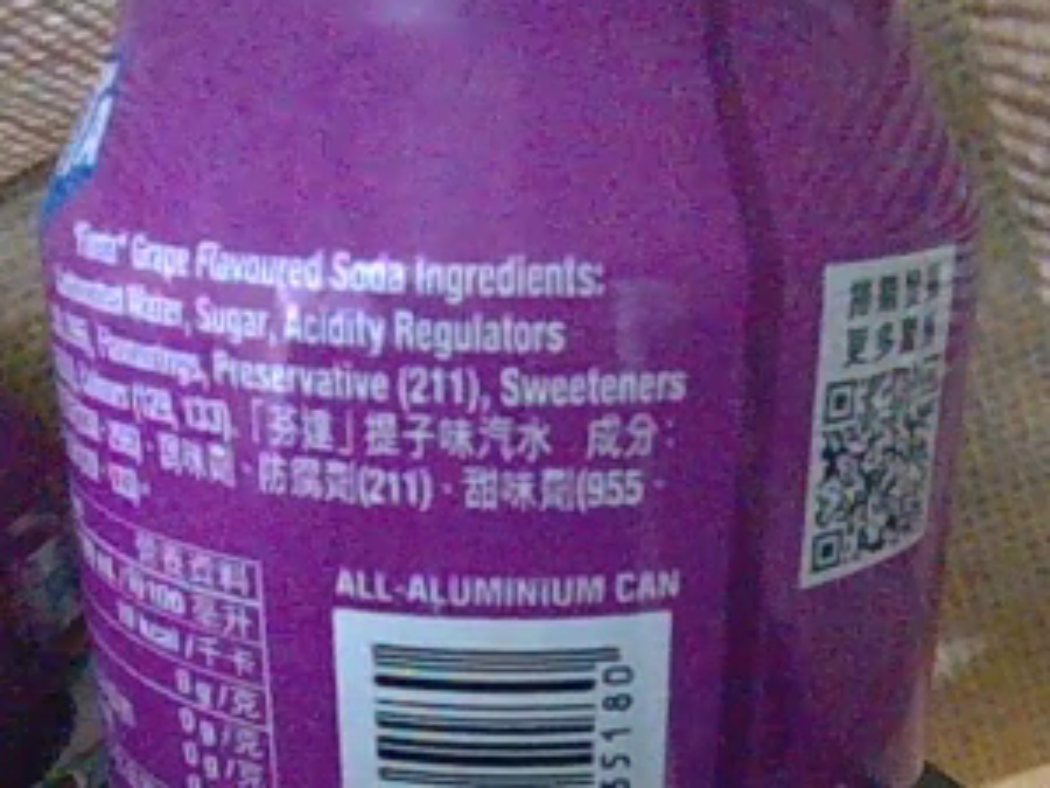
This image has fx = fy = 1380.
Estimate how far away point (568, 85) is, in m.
0.068
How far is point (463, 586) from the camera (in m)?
0.074
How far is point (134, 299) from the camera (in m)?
0.076
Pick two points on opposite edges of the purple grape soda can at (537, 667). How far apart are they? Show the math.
Physical span: about 5.5 cm
Opposite edges: (99, 667), (929, 667)
Span in pixels = 929 - 99 = 830 px
